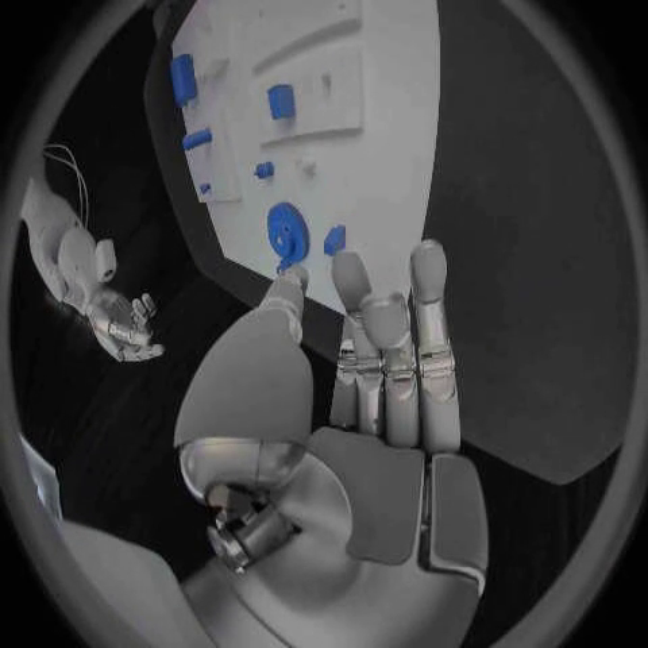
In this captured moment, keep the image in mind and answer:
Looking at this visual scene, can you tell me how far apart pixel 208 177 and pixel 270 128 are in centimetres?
16.8

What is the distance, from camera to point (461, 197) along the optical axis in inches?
3.94

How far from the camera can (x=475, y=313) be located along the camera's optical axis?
13.7 cm

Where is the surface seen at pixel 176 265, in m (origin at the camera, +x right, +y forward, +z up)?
(-1.069, 1.016, 0.335)

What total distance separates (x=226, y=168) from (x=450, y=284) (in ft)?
0.979

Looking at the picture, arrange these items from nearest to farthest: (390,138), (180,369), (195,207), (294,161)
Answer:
(390,138), (294,161), (195,207), (180,369)

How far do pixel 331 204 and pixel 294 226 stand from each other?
0.141 ft

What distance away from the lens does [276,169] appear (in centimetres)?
17.4

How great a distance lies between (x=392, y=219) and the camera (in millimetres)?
148

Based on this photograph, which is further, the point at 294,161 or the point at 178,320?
the point at 178,320

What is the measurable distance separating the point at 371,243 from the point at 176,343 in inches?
41.69

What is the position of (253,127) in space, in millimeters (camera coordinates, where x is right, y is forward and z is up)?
(-83, 149, 174)

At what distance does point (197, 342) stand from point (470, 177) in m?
1.037

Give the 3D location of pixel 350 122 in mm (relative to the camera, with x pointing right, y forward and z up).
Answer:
(17, 112, 128)

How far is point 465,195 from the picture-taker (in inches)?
3.82

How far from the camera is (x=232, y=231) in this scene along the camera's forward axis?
0.295m

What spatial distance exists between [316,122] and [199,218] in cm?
42.4

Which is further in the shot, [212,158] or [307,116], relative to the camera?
[212,158]

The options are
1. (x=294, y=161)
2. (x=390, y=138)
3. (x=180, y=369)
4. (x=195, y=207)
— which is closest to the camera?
(x=390, y=138)

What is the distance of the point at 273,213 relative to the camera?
19.5 cm

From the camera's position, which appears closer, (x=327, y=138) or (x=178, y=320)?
(x=327, y=138)

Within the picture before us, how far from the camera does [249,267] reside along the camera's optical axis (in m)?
0.332

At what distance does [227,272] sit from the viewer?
44.1cm
